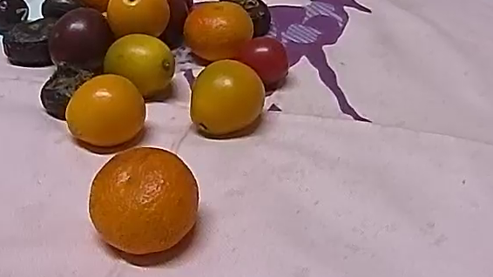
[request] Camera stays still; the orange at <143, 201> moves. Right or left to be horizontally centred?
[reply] Right.
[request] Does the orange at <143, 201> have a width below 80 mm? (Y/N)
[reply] Y.
